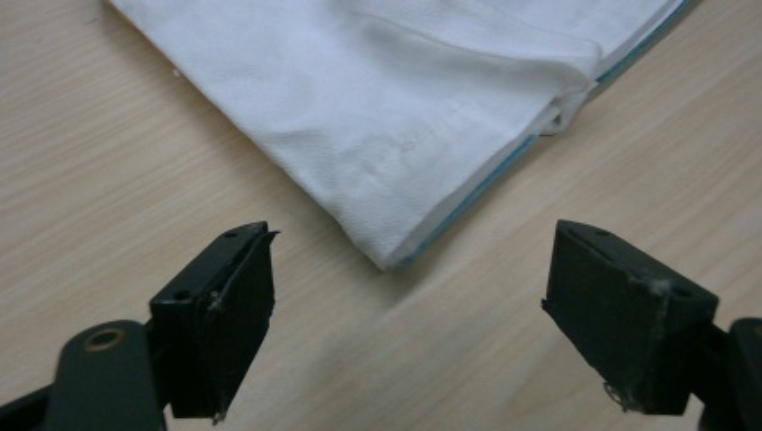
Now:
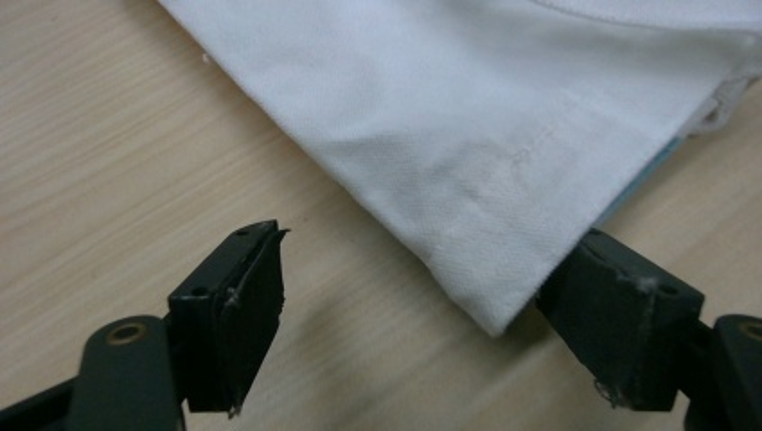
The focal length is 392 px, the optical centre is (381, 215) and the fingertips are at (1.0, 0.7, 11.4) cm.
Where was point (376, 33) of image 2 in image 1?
[317, 58]
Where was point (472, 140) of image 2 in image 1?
[375, 133]
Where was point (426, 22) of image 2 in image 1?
[353, 48]
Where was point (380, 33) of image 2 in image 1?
[319, 58]
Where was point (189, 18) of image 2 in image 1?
[163, 41]
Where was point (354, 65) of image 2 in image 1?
[294, 79]
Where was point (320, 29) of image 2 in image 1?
[269, 52]
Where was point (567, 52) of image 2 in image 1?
[455, 74]
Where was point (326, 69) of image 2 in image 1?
[272, 81]
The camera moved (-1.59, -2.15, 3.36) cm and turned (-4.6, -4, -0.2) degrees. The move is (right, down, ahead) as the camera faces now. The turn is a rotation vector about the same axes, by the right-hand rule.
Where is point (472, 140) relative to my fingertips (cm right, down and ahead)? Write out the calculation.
In image 1: (375, 133)
Lens distortion: small
Corrected for the turn = (375, 133) rotated by (4.6, 4, 0.2) degrees = (403, 99)
Disparity in x = 403 - 472 = -69 px
Pixels from centre = 403 - 381 = 22 px
Depth = (focal length * move right - pixels from centre * move ahead) / disparity = (392 * (-1.59) - 22 * 3.36) / (-69) = (-623.28 - 73.92) / (-69) = -697.2 / (-69) = 10.1 cm
Right of the camera = (x - centre x) * depth / focal length = (472 - 381) * 10.1 / 392 = 2.3 cm
Down from the camera = (y - centre y) * depth / focal length = (140 - 215) * 10.1 / 392 = -1.9 cm
Offset = (right, down, depth) - fingertips = (2.3, -1.9, 10.1) - (1.0, 0.7, 11.4) = (1.3, -2.6, -1.3) cm
Would the fingertips close on that exact spot? no
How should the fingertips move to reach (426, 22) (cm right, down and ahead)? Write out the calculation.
In image 1: (353, 48)
Lens distortion: small
Corrected for the turn = (353, 48) rotated by (4.6, 4, 0.2) degrees = (381, 10)
Disparity in x = 381 - 426 = -45 px
Pixels from centre = 381 - 381 = 0 px
Depth = (focal length * move right - pixels from centre * move ahead) / disparity = (392 * (-1.59) - 0 * 3.36) / (-45) = (-623.28 - 0) / (-45) = -623.28 / (-45) = 13.9 cm
Right of the camera = (x - centre x) * depth / focal length = (426 - 381) * 13.9 / 392 = 1.6 cm
Down from the camera = (y - centre y) * depth / focal length = (22 - 215) * 13.9 / 392 = -6.8 cm
Offset = (right, down, depth) - fingertips = (1.6, -6.8, 13.9) - (1.0, 0.7, 11.4) = (0.6, -7.5, 2.5) cm
Would the fingertips close on that exact spot? no
